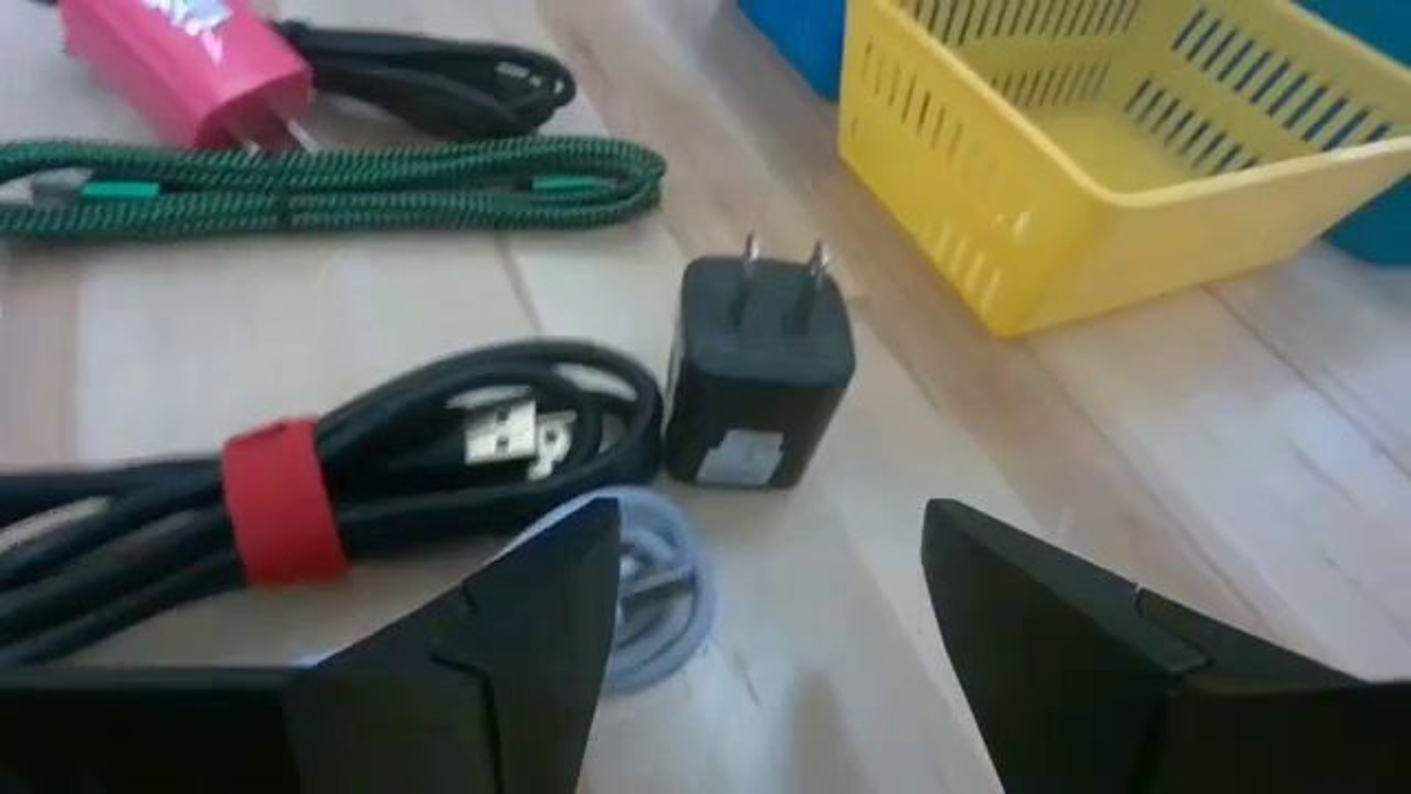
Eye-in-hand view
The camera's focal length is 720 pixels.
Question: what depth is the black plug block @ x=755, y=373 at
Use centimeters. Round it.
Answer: 13

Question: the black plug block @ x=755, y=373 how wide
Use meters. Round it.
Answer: 0.03

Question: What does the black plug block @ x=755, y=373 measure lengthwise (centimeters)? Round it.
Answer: 5

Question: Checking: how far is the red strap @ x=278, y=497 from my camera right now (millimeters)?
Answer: 117

